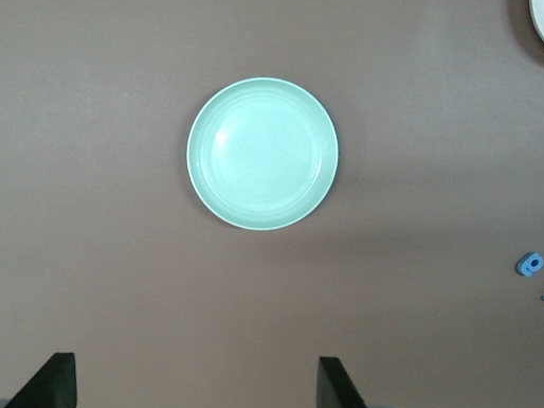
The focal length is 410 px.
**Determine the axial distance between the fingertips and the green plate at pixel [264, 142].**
40.9 cm.

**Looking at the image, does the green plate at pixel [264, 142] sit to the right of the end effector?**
Yes.

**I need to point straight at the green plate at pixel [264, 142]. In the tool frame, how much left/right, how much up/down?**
6.5 cm right, then 13.5 cm up.

